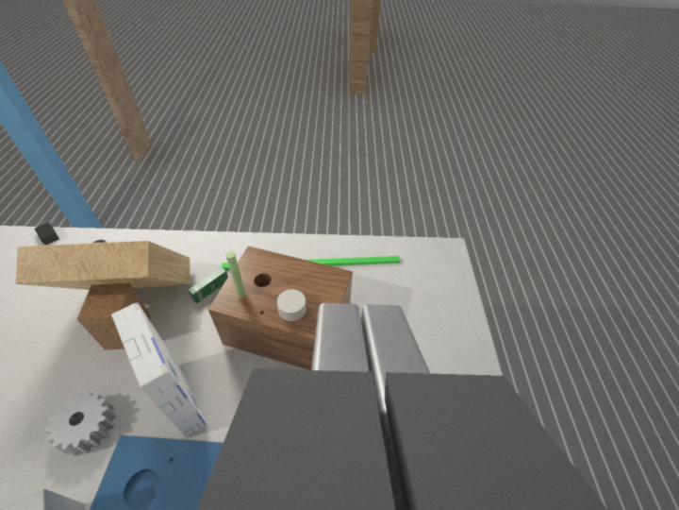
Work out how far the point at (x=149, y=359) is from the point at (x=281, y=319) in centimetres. approx. 13.1 cm
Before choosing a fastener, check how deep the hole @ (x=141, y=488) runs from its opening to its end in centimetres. approx. 0.7 cm
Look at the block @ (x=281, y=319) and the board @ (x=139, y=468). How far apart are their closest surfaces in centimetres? approx. 9.5 cm
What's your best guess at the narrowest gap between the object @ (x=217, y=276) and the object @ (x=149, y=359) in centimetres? approx. 8.5 cm
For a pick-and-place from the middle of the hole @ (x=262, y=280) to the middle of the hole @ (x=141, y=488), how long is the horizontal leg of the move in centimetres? approx. 21.6 cm
